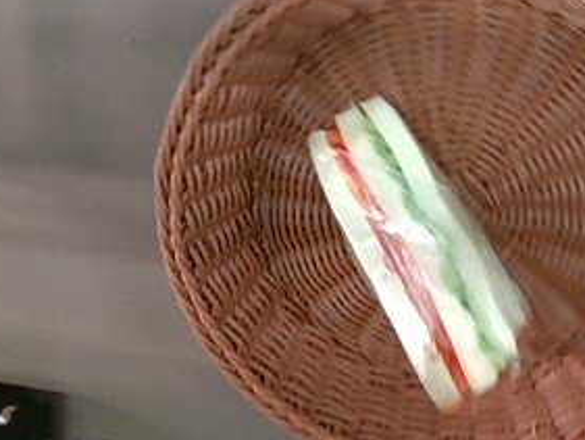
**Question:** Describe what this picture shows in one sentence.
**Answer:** A sandwich with red and green fillings lies in a round reddish-brown wicker basket on a grey surface.

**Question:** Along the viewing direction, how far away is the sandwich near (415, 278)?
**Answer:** approximately 36 centimetres

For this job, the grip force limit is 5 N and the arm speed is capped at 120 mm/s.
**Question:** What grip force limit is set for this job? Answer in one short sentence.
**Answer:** The grip force limit is 5 N.

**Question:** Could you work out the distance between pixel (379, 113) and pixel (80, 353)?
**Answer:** approximately 26 centimetres

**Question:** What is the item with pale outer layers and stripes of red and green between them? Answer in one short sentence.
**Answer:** It is a sandwich.

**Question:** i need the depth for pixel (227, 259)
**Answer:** approximately 45 centimetres

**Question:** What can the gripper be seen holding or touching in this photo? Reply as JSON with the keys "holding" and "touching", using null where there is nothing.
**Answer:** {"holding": null, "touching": null}

